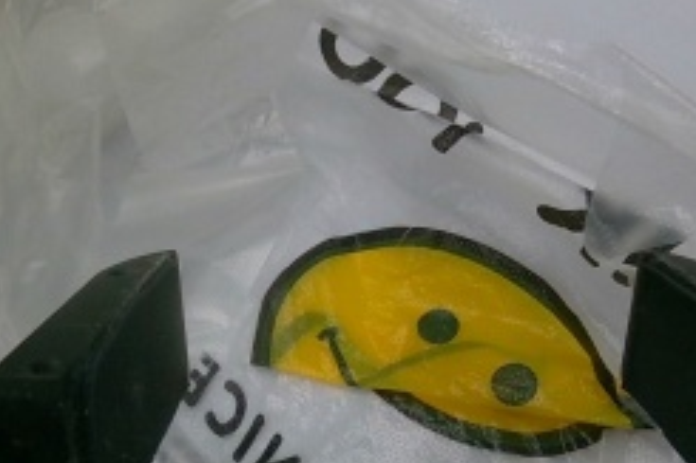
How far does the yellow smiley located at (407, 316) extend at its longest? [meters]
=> 0.100 m.
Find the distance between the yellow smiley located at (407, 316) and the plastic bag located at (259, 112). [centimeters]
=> 8.5 cm.
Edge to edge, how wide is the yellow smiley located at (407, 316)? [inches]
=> 2.1 in.
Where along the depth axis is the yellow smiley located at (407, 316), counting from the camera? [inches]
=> 7.1 in.
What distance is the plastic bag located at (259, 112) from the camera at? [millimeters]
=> 204 mm.
